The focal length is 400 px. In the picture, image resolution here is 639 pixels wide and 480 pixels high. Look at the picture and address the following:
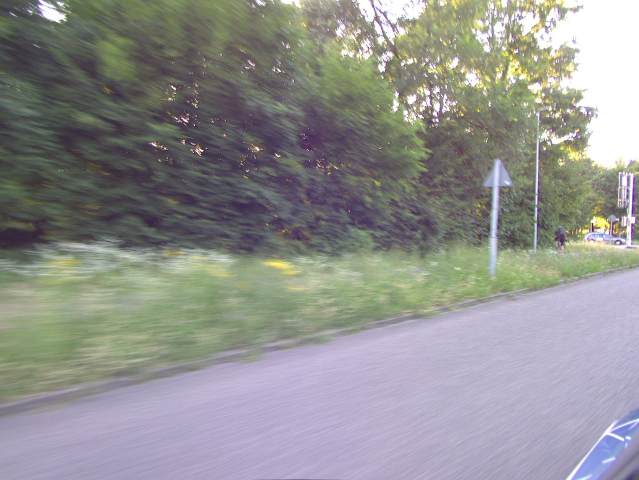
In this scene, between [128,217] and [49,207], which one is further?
[128,217]

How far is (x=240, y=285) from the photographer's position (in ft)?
18.7

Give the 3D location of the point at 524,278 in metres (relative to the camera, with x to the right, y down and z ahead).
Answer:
(5.74, 1.04, 11.45)

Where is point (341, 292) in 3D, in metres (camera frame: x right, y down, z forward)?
(0.35, 0.82, 6.52)

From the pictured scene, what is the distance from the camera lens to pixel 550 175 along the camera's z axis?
26090 mm

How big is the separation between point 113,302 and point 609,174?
91297mm

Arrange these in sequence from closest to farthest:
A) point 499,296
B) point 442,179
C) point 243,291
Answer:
point 243,291
point 499,296
point 442,179

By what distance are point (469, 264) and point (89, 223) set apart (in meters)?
9.71

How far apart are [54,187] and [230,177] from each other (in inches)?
163

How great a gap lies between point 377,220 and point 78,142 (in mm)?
9701

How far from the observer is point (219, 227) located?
10745 millimetres

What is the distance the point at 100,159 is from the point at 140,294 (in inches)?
236

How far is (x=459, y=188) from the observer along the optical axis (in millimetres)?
20314

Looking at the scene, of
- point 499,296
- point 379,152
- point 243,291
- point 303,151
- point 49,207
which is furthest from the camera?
point 379,152

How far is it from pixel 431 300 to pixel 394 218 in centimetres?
822

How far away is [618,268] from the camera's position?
17366 mm

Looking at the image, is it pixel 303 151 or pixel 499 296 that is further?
pixel 303 151

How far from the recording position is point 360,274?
7565mm

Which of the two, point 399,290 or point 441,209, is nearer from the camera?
point 399,290

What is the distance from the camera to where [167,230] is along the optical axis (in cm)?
977

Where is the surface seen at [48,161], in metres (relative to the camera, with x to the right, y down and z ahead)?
(-5.91, -1.65, 8.35)

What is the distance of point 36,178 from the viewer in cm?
844

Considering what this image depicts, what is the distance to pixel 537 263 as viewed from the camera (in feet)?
40.7
